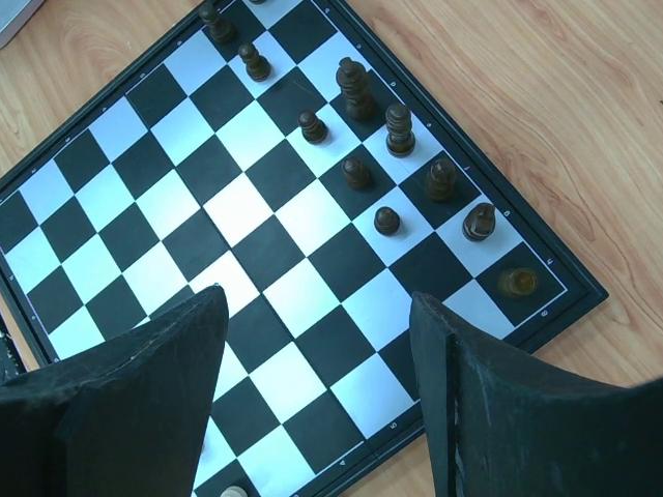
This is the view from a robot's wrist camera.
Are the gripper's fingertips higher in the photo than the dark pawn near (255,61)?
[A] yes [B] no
B
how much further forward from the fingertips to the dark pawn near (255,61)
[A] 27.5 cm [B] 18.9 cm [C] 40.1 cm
B
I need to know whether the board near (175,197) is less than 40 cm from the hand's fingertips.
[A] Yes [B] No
A
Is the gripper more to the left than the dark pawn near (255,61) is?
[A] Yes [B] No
B
